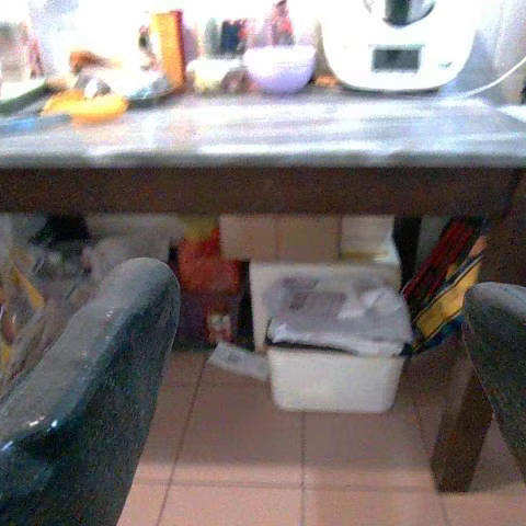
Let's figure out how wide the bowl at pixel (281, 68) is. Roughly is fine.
13 cm
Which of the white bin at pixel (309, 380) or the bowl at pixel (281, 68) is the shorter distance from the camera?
the bowl
